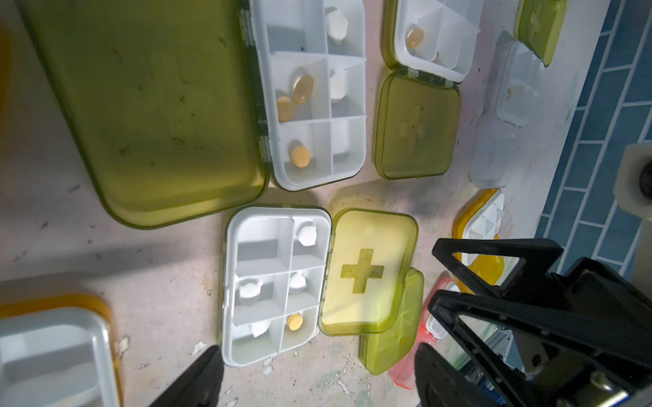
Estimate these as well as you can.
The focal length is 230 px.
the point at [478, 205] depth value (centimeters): 29
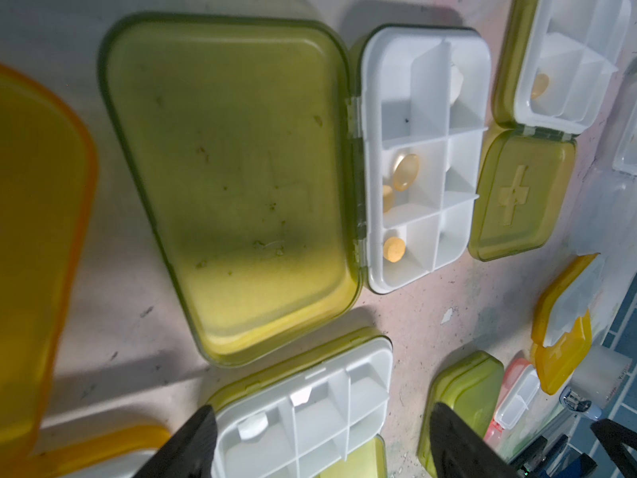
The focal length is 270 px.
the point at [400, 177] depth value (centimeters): 11
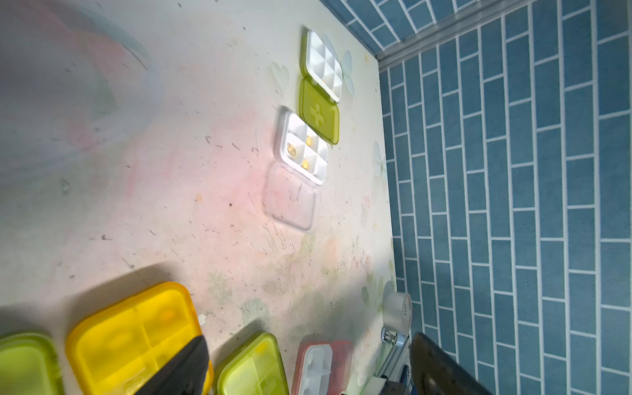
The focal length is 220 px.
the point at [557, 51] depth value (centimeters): 44
